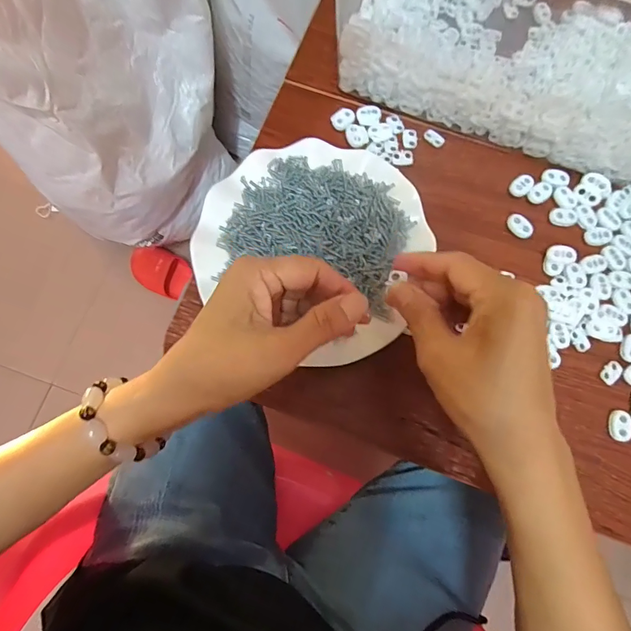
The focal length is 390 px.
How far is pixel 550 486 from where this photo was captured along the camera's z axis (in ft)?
0.650

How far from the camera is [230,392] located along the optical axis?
0.199 m

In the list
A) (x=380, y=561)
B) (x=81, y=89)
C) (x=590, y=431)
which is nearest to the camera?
(x=590, y=431)

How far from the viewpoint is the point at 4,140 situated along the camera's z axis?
492 millimetres

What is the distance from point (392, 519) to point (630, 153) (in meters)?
0.407

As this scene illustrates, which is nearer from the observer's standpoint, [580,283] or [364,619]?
[580,283]

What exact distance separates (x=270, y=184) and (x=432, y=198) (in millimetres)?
144

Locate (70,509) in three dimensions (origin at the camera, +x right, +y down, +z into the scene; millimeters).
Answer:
(-215, 169, 336)

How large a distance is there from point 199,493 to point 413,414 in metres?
0.240

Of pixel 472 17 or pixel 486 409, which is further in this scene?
pixel 472 17

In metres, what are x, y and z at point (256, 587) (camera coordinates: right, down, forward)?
(-0.056, 0.255, 0.364)

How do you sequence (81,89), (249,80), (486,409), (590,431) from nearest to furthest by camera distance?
(486,409), (590,431), (81,89), (249,80)

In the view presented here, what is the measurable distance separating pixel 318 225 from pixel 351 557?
33.9 centimetres

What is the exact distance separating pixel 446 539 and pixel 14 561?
38.5cm

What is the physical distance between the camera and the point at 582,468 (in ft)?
0.992

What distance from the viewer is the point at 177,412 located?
0.199 metres

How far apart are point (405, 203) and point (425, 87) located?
0.341 ft

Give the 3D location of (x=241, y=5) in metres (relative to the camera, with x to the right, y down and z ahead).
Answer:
(-0.114, -0.467, 0.601)

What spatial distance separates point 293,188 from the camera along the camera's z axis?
1.080 feet

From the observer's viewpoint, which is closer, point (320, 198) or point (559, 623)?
point (559, 623)

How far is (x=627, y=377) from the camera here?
0.314 metres

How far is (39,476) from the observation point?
23.6cm

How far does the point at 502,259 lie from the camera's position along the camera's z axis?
34.2cm
